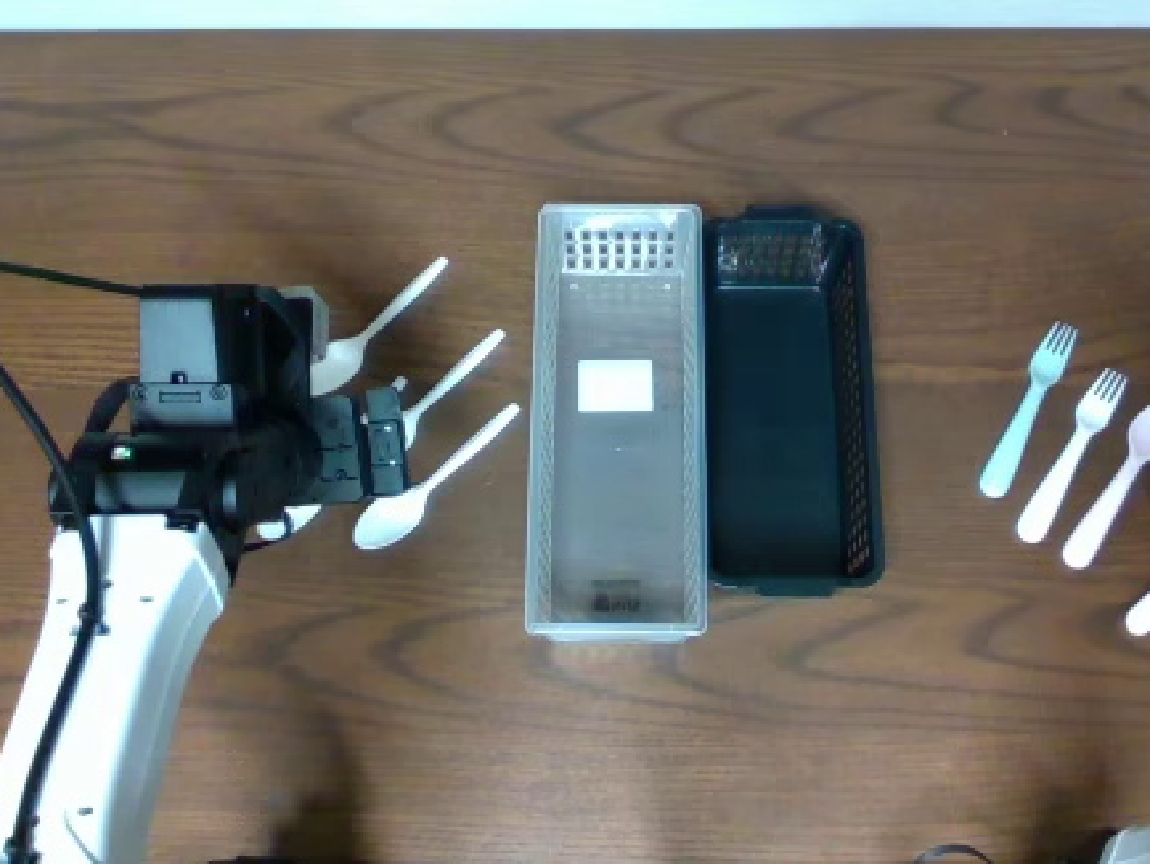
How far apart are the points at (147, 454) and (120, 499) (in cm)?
2.7
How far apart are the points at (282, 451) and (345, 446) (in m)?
0.057
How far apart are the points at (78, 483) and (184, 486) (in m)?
0.048
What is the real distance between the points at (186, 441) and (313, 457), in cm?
15.3
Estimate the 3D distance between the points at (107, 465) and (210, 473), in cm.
4.8
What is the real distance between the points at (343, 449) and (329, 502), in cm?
3.3
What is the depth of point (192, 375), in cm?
59.1
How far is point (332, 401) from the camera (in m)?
0.710
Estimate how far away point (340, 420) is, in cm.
71.1
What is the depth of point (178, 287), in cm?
58.9
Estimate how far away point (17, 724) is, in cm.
45.7
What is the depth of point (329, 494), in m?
0.718
